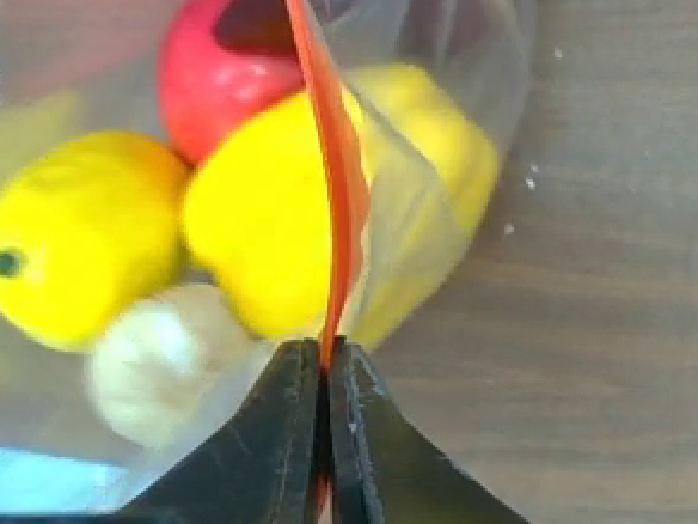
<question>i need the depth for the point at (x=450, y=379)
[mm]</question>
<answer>Close to 384 mm.</answer>
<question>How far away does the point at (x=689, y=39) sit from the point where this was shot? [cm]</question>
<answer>It's 35.6 cm away.</answer>
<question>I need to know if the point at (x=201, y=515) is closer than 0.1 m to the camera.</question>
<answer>yes</answer>
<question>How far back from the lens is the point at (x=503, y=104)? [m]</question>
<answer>0.360 m from the camera.</answer>
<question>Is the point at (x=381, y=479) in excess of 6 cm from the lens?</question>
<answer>yes</answer>
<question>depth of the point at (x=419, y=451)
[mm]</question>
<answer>Maybe 97 mm.</answer>
